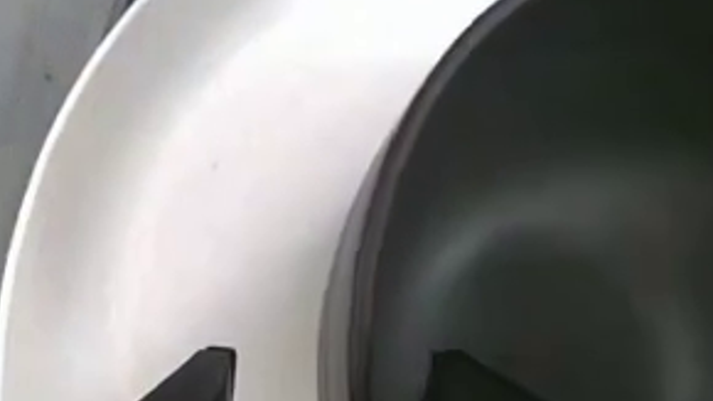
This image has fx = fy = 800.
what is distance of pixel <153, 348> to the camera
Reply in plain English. From the lens, pixel <153, 348> is about 16.1 centimetres away.
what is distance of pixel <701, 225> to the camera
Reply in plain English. From the lens, pixel <701, 225> is about 18.6 centimetres away.
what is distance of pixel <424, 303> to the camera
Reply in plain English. From the lens, pixel <424, 303> is about 16.6 centimetres away.
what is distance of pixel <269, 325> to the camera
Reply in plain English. From the lens, pixel <269, 325> is about 18.0 centimetres away.
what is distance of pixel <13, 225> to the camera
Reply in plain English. From the lens, pixel <13, 225> is about 14.1 centimetres away.
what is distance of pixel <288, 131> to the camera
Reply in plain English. From the lens, pixel <288, 131> is about 18.7 centimetres away.
